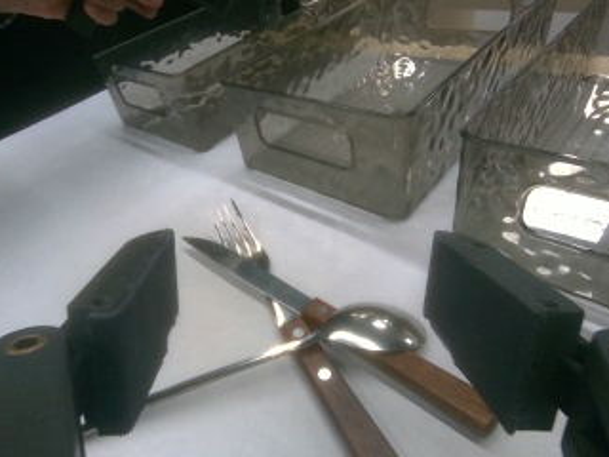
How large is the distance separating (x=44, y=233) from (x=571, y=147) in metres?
0.404

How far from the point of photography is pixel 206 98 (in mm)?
359

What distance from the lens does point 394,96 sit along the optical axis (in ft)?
1.348

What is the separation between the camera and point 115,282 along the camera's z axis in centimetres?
7.2

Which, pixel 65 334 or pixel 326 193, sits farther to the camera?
pixel 326 193

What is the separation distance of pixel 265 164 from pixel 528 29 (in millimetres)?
225

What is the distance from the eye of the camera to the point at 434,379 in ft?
0.604

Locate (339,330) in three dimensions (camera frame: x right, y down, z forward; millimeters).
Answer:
(17, 50, 204)

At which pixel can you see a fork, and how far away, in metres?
(236, 233), 0.287 metres

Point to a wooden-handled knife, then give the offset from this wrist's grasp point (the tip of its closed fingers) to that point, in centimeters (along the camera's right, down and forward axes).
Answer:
(271, 280), offset (-1.8, 2.4, 12.9)

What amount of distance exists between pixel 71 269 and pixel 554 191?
29.4cm

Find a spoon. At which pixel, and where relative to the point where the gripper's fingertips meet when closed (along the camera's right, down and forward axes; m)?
(379,330), offset (0.038, 0.042, 0.089)

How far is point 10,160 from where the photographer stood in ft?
1.397

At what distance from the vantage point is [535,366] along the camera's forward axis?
0.073m

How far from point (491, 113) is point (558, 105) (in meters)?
0.149

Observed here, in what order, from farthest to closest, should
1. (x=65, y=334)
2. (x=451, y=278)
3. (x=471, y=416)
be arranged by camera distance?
1. (x=471, y=416)
2. (x=451, y=278)
3. (x=65, y=334)

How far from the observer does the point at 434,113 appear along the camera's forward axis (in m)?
0.251

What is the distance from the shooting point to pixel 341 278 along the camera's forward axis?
247 mm

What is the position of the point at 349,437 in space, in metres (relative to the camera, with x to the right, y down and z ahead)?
(0.018, 0.084, 0.169)

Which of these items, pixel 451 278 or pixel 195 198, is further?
pixel 195 198
